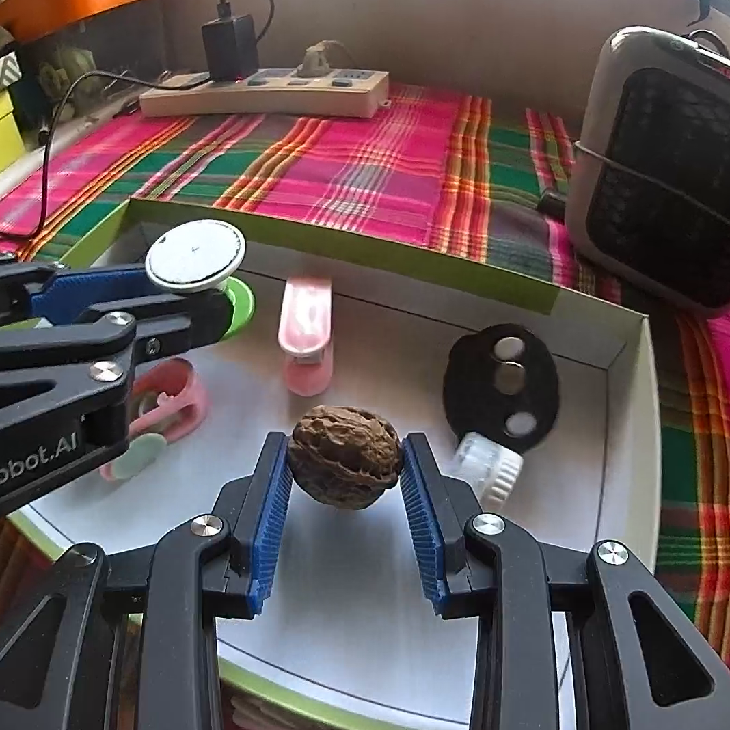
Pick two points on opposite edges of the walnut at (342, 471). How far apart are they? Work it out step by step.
Real span ~ 2.8 cm
Edges: (335, 507), (355, 408)
Span in pixels = sqrt((355 - 335)**2 + (507 - 408)**2) = 101 px
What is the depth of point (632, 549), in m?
0.09
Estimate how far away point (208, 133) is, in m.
0.32
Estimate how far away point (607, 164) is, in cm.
15.1
